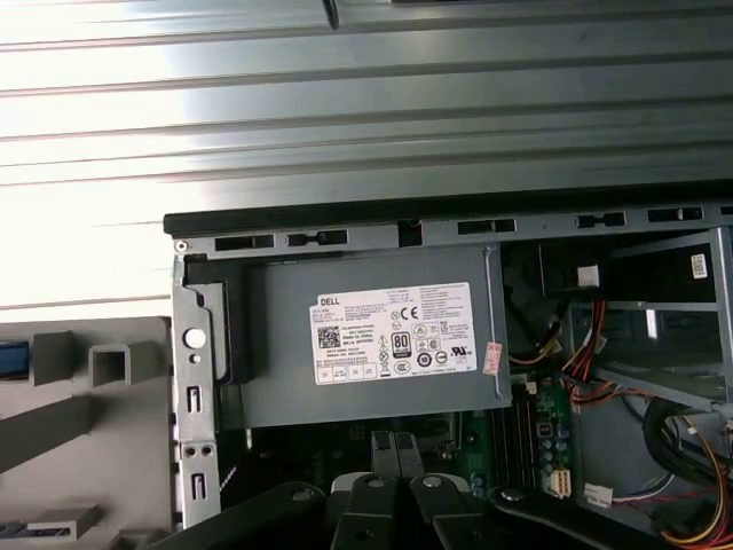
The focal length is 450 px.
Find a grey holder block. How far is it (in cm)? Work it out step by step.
Location: (133, 363)
Edge pixels: (88, 366), (160, 361)
Size in pixels = sqrt((160 - 88)^2 + (366 - 361)^2) = 72 px
Physical size: about 5.3 cm
Distance = focal length * physical size / size in pixels = 450 * 5.3 / 72 = 33.1 cm
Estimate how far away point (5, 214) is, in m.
0.371
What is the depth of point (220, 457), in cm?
20.5
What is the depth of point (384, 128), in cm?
38.1
